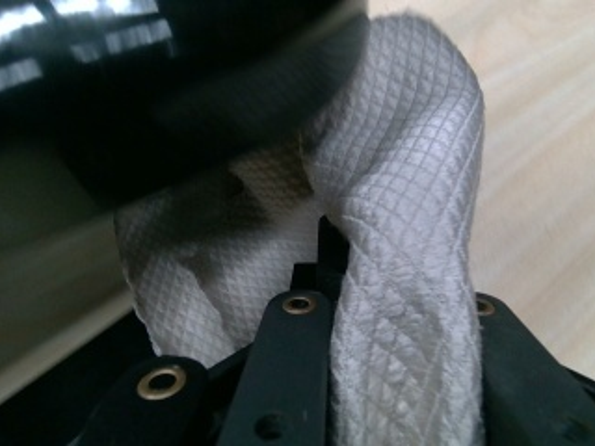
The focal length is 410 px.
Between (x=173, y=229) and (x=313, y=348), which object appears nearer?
(x=313, y=348)

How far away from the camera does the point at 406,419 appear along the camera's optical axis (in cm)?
6.0

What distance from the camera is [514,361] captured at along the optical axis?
0.061 metres

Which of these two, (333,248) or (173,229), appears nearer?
(333,248)

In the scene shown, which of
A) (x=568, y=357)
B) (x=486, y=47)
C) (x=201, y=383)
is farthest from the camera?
(x=486, y=47)

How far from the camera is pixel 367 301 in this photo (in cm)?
6.8

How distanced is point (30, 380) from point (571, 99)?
9.80 inches

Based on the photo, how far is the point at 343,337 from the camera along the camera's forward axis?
6.7 centimetres

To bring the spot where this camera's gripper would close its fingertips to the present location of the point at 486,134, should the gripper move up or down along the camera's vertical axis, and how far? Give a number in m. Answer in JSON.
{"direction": "up", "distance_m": 0.047}

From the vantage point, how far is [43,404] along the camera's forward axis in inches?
5.41

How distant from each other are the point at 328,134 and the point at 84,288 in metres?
0.122

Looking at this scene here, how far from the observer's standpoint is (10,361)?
0.487 ft

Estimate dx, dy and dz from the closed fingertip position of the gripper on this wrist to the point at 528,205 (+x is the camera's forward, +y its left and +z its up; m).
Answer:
(0.039, -0.072, 0.015)

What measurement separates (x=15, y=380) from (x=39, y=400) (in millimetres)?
14

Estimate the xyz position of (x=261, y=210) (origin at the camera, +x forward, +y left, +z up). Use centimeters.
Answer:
(12.5, 1.1, 0.4)

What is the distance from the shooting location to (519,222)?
0.148m

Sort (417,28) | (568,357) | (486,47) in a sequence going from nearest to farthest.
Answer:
(417,28), (568,357), (486,47)

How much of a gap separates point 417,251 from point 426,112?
3.0cm

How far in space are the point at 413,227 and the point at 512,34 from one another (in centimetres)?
20.0

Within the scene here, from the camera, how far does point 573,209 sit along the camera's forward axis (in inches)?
5.84

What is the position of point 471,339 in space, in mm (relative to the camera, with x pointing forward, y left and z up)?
(62, -28, -18)

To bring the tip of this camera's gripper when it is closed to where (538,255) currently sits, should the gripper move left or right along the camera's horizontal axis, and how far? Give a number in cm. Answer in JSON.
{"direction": "right", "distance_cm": 6.9}

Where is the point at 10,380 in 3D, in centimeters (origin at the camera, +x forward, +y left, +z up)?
(14.5, 9.7, -5.3)

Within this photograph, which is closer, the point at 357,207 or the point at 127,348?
the point at 357,207

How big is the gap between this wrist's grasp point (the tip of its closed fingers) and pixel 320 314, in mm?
41

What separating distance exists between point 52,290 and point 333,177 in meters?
0.131

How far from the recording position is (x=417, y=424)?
5.9 cm
